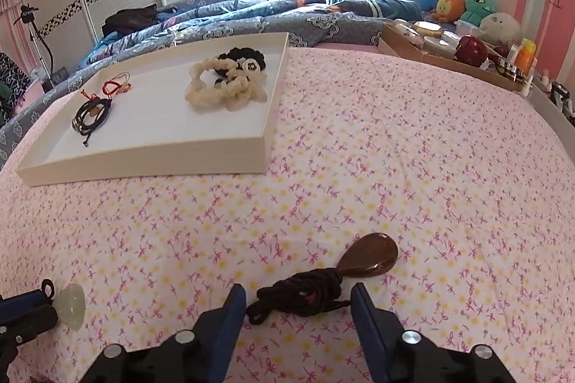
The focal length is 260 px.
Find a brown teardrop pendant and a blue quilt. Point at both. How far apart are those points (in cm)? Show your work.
Brown teardrop pendant: at (371, 255), depth ≈ 13.8 cm
Blue quilt: at (254, 10), depth ≈ 89.3 cm
Difference across the image ≈ 104.1 cm
Depth difference = 89.3 − 13.8 = 75.5 cm
Total distance = √(difference across the image² + depth difference²) = √(104.1² + 75.5²) = 128.6 cm
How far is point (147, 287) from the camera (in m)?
0.135
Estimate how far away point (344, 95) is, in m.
0.238
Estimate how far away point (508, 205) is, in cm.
16.3
